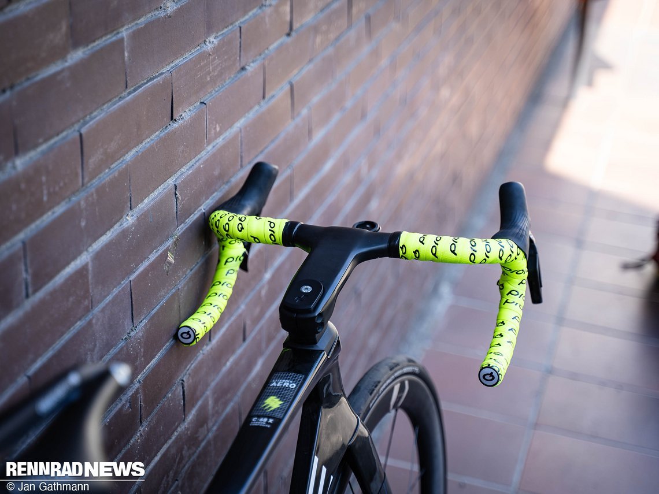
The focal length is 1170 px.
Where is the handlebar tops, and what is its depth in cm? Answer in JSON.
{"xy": [356, 249], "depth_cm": 141.2}
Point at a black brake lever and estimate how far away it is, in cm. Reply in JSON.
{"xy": [535, 272], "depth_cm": 152.6}
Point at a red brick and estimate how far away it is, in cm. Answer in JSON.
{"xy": [75, 229], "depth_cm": 129.0}
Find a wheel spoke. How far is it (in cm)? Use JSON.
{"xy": [390, 440], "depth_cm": 204.8}
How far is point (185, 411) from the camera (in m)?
1.648
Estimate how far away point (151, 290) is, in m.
1.476
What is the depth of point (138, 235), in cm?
142.1
